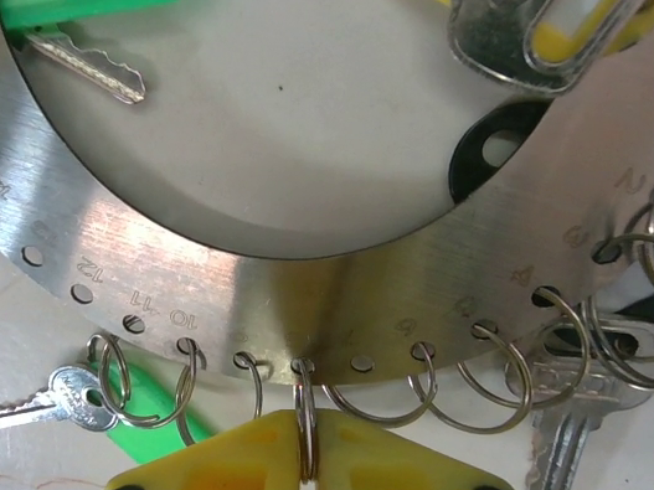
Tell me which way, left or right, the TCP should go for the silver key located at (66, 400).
left

